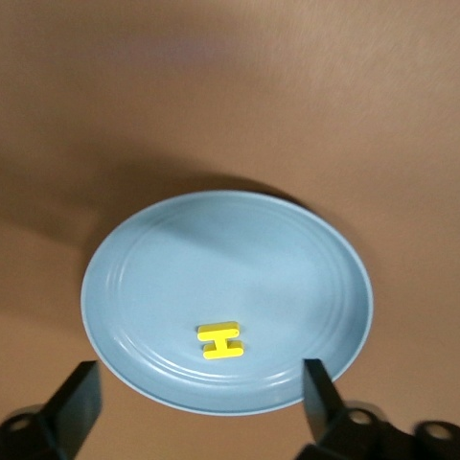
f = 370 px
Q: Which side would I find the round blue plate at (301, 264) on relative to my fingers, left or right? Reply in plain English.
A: Horizontally, the round blue plate at (301, 264) is offset from the gripper to the right.
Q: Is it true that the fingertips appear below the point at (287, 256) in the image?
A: Yes.
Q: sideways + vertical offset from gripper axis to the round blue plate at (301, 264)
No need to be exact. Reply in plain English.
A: Aligning the claw with the round blue plate at (301, 264) in the gripper's frame takes 6cm to the right and 3cm up.
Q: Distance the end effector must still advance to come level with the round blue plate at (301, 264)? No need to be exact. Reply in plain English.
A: Along where the gripper points, the separation between its tips and the round blue plate at (301, 264) is 9cm.
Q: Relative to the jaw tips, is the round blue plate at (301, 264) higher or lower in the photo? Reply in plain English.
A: In the photo, the round blue plate at (301, 264) appears higher than the jaw tips.
